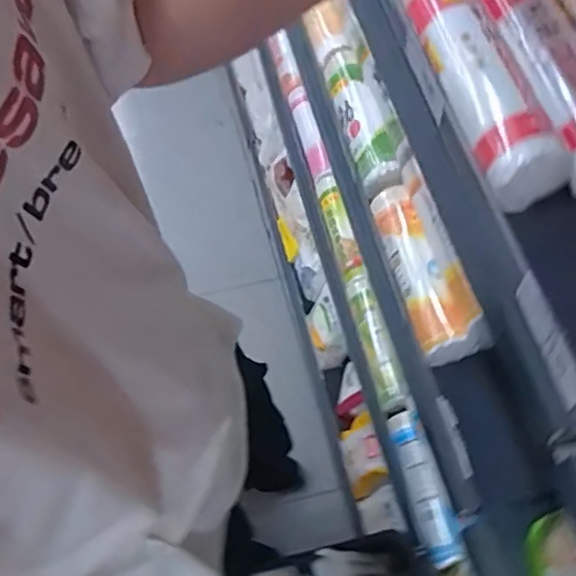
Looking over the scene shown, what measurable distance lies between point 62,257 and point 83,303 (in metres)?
0.030

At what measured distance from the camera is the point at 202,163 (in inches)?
84.84

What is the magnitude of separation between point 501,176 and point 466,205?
0.051 meters

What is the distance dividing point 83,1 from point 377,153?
60.4 cm

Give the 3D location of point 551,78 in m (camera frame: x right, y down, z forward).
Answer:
(0.225, -0.176, 0.531)

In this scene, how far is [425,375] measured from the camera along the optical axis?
2.487 ft

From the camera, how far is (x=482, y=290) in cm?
51.3

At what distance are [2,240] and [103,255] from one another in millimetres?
77

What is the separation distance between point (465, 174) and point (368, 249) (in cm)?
34.9

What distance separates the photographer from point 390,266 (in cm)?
81.0

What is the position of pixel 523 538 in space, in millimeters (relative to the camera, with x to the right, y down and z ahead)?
(264, 282, 649)

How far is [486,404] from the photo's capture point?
762 mm

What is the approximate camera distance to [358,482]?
1216 millimetres

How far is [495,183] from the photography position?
0.491 m

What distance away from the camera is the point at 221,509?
0.531 meters

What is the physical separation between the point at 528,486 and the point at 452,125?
0.457m

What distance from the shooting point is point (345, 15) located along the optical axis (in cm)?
100.7

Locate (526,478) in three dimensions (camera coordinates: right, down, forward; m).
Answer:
(0.299, 0.240, 0.732)
